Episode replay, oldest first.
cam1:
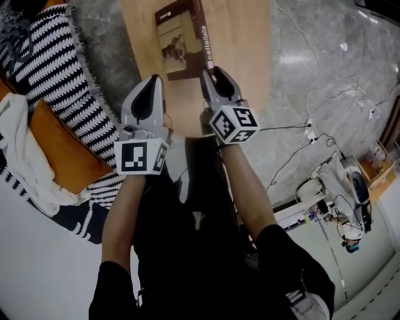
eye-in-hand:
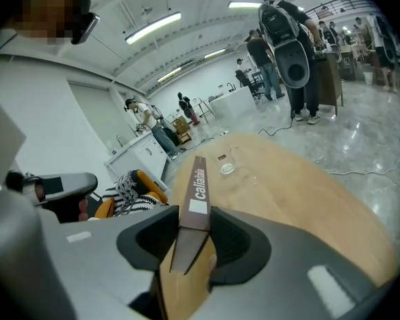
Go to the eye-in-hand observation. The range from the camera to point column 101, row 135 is 1.4 metres.
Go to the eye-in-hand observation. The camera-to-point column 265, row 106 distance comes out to 1.9 metres.
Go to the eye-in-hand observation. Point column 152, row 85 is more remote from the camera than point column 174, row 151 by 1.7 metres.
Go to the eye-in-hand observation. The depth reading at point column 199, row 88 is 4.1 metres.
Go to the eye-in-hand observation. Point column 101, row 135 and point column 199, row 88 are 4.2 metres apart.
